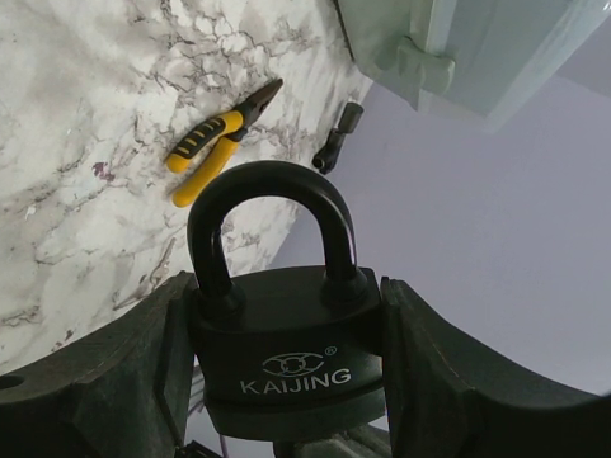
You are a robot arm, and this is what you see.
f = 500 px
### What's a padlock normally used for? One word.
Locking

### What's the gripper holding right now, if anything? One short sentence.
It's holding a black padlock with KAIJING printed on it.

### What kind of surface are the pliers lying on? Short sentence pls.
They're on a white marble-patterned surface.

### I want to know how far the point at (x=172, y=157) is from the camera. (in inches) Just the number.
13.6

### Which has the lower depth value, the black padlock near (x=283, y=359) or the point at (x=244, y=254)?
black padlock near (x=283, y=359)

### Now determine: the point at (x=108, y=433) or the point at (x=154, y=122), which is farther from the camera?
point at (x=154, y=122)

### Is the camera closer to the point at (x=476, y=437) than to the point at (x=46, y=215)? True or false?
true

